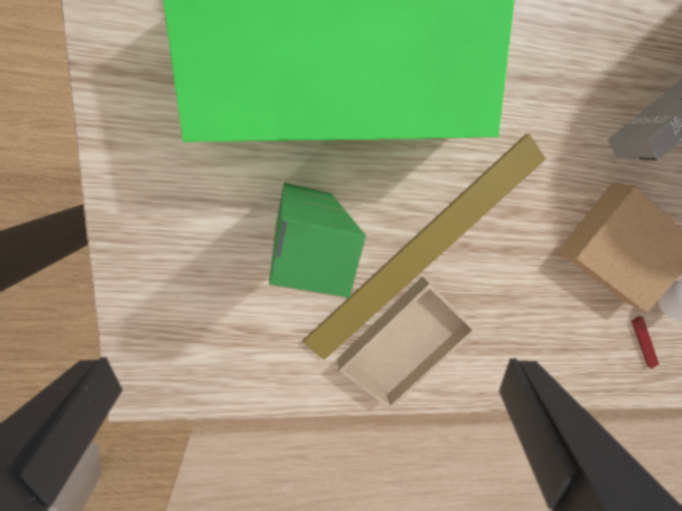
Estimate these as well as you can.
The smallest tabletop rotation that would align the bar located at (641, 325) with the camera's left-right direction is 58°.
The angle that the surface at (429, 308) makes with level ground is 0°.
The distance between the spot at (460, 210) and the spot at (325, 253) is 18.0 centimetres.
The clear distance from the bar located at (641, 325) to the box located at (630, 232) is 2.5 centimetres.
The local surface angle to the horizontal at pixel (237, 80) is 0°.
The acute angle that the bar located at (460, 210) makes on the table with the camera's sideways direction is 43°.
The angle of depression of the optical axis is 70°.
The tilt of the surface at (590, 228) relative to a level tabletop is 89°.
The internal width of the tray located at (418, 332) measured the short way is 6.1 centimetres.
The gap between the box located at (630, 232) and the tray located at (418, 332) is 10.2 centimetres.
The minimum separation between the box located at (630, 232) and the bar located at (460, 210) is 6.9 centimetres.
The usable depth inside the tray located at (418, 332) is 1.5 centimetres.
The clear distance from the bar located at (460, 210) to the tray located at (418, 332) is 0.6 centimetres.
